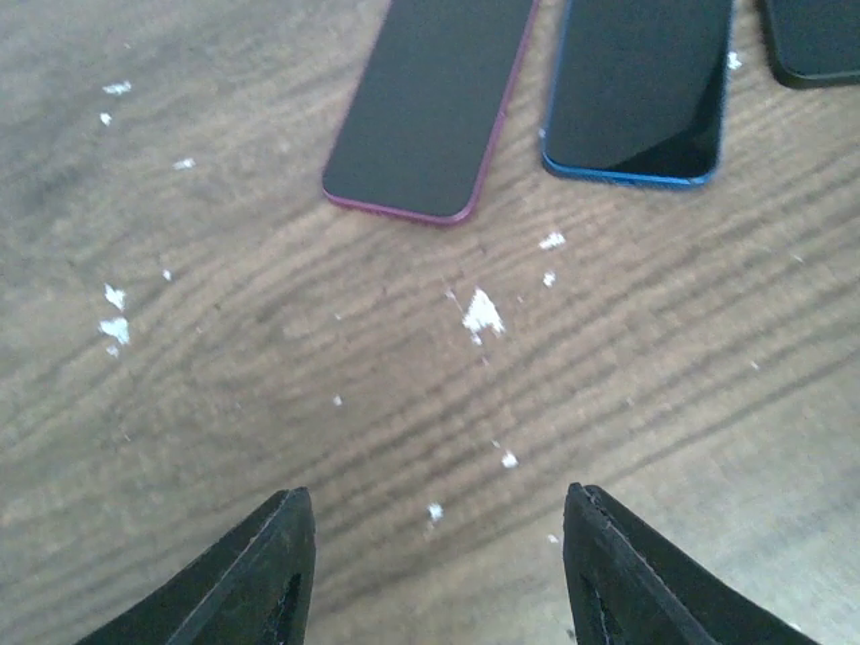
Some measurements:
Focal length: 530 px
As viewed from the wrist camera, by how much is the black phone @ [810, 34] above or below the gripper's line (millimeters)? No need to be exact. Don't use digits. Up: ninety-one millimetres
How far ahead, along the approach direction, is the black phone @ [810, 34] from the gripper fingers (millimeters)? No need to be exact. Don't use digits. One hundred eighty-two millimetres
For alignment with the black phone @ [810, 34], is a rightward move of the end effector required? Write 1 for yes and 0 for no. 1
